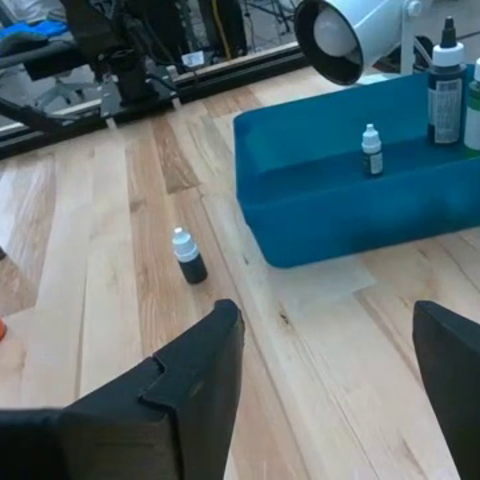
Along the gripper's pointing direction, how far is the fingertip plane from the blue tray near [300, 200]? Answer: Roughly 7.7 inches
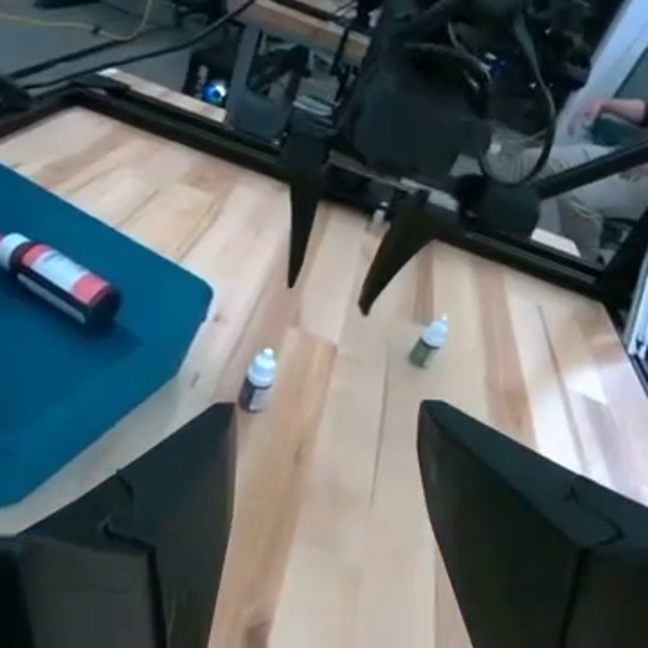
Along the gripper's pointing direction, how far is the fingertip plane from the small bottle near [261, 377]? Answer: Roughly 10.2 inches
